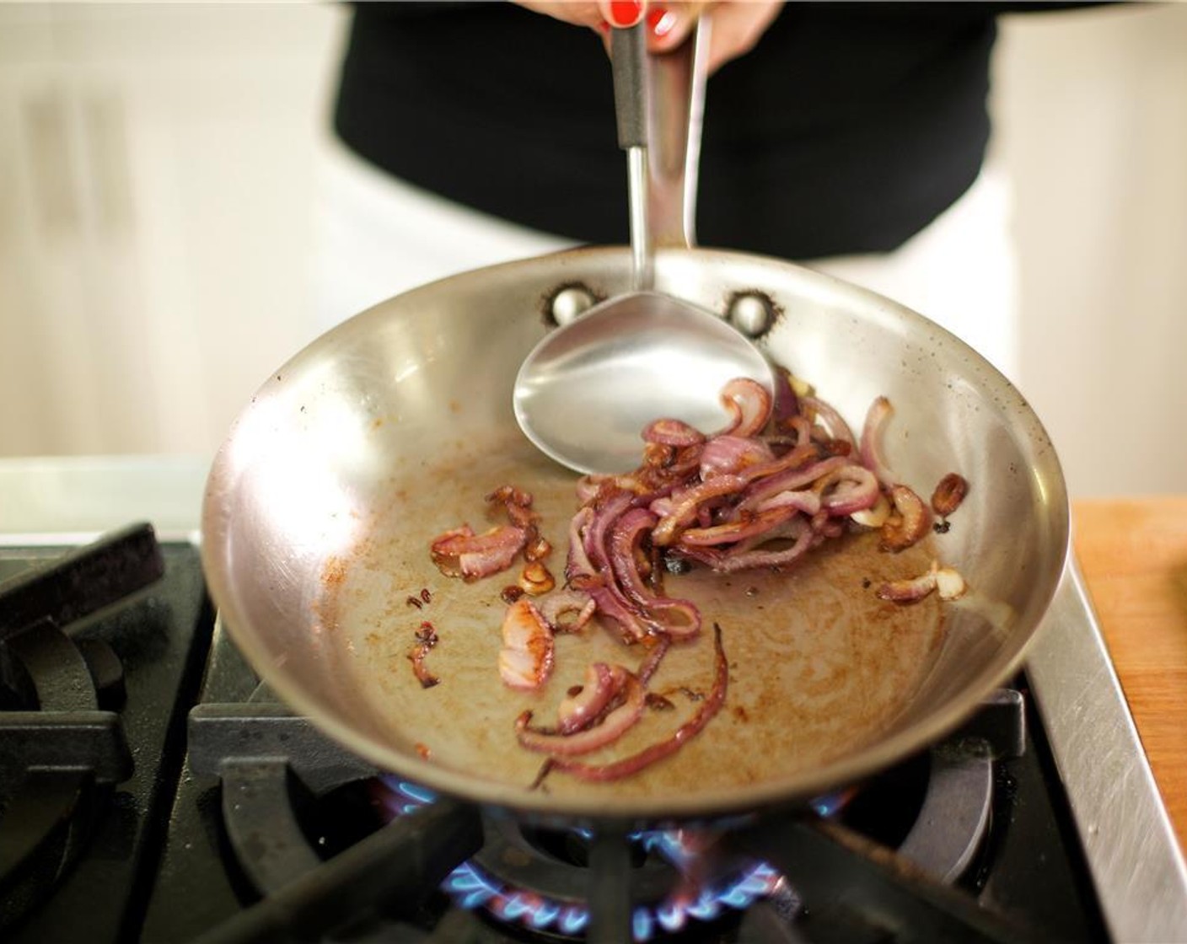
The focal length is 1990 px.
Let me know the depth of the sliced red onion at (666, 742).
Answer:
589 mm
